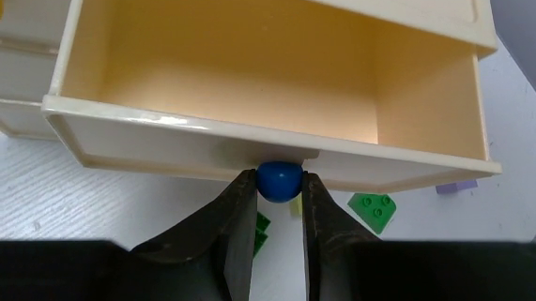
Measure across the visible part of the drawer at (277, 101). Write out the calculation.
Real span ≈ 15.0 cm
Opposite edges: (60, 47), (488, 154)
Span in the image = sqrt((488 - 60)^2 + (154 - 47)^2) = 441 px
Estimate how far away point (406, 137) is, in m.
0.191
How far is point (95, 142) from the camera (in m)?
0.121
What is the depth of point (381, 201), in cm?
37.5
